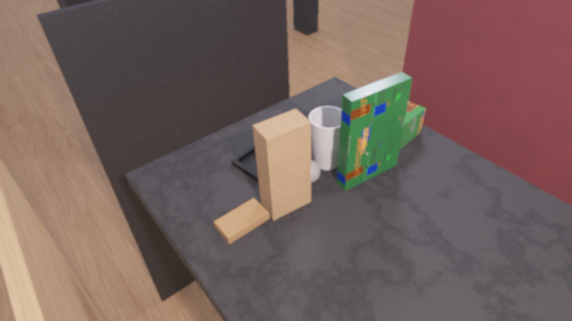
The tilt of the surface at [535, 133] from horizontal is 90 degrees.
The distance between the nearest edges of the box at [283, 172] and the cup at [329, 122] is 6 cm.
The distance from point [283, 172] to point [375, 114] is 18 cm.
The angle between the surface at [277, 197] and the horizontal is 90 degrees.
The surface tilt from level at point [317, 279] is 0 degrees.
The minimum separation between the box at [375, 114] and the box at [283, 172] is 7 cm.
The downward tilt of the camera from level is 42 degrees.
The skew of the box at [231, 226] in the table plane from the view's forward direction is 53 degrees.
